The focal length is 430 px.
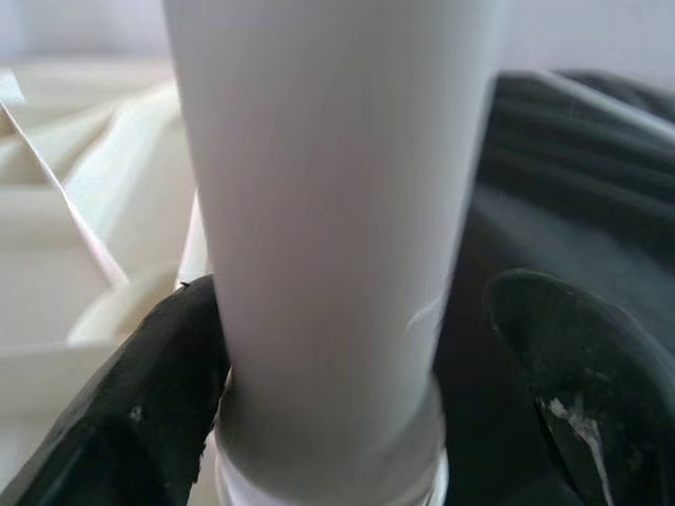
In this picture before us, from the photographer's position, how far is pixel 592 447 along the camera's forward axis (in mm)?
66

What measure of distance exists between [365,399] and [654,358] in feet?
0.139

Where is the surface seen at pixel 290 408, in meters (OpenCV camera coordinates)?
(-0.007, 0.025, 0.067)

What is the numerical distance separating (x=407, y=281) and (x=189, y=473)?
46 millimetres

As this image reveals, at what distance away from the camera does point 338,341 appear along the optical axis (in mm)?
61

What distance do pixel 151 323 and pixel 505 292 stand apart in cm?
6.9

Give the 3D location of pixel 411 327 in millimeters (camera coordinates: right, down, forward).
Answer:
(11, 12, 65)

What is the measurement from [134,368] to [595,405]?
0.070m

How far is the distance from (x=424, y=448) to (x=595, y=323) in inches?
1.46

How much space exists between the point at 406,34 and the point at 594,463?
6.8 cm

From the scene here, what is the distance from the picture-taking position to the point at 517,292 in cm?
8.7

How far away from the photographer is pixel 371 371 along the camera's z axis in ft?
0.210

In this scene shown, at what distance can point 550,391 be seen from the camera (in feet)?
0.244

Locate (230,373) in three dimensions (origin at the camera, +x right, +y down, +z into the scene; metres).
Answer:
(-0.019, 0.023, 0.077)

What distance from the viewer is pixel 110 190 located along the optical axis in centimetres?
29.9

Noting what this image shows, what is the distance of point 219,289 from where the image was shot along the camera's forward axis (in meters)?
0.070

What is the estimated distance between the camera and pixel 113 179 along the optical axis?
0.310m

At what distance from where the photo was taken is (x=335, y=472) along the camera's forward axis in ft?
0.230
